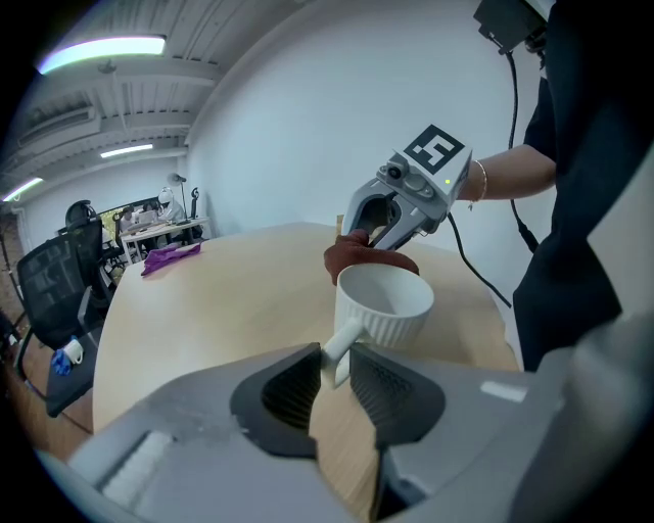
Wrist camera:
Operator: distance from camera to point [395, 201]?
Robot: 17.7 centimetres
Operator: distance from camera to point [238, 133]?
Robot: 116.6 centimetres
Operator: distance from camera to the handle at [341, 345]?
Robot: 9.8 centimetres
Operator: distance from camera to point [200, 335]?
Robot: 16.7 centimetres
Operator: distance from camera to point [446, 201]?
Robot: 14.3 centimetres
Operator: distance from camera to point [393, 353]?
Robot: 7.8 centimetres
